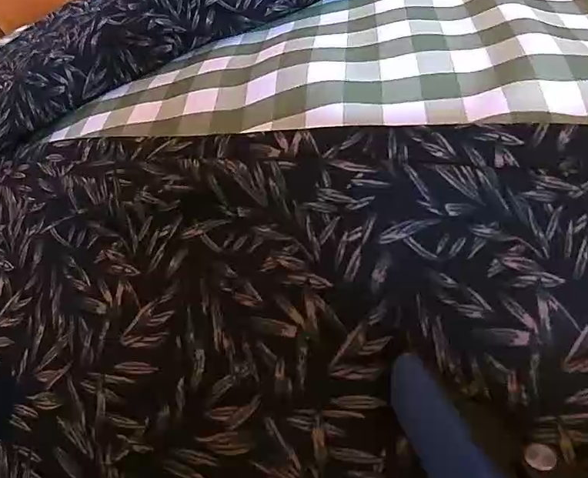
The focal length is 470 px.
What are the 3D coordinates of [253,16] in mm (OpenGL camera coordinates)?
(-17, 113, -223)

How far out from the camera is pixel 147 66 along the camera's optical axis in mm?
226

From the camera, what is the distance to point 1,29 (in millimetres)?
487

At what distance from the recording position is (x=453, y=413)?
0.251 feet

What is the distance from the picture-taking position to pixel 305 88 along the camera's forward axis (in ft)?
0.555

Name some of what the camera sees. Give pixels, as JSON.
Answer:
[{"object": "pants", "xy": [200, 301]}, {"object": "bed", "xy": [469, 47]}]

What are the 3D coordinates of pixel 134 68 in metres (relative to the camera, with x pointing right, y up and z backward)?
(-0.080, 0.090, -0.225)

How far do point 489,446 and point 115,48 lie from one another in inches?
9.49

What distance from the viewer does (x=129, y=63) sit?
0.225m

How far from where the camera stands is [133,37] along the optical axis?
225 millimetres

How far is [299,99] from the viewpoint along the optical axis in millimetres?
165

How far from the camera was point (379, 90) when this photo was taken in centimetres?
15.7
